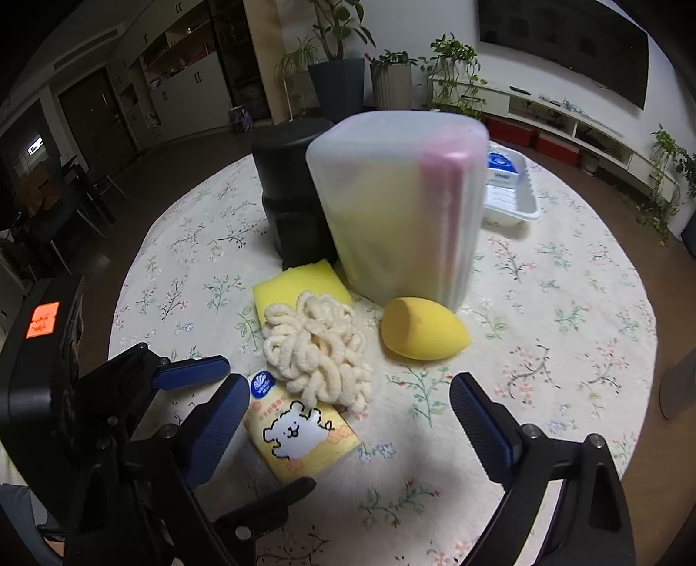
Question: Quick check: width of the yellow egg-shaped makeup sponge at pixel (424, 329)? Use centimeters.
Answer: 3.8 cm

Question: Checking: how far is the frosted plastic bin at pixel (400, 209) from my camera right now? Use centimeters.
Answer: 13.0 cm

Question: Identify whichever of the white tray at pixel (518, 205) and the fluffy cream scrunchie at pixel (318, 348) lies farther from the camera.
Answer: the white tray

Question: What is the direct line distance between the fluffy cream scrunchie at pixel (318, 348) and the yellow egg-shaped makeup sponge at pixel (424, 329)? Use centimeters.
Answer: 6.3 cm

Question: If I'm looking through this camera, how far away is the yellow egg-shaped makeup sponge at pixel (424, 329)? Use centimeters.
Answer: 14.9 cm

